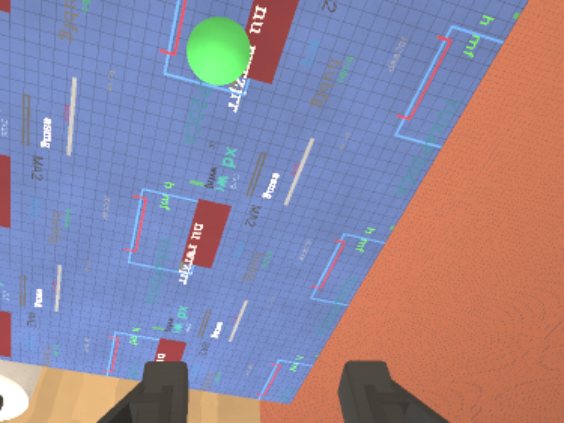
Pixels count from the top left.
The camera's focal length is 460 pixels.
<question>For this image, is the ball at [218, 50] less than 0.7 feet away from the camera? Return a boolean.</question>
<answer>false</answer>
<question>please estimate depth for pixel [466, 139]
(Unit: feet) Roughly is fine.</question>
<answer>Its depth is about 4 feet.</answer>
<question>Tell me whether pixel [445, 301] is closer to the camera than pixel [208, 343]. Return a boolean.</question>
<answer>false</answer>
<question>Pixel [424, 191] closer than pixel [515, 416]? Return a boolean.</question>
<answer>true</answer>
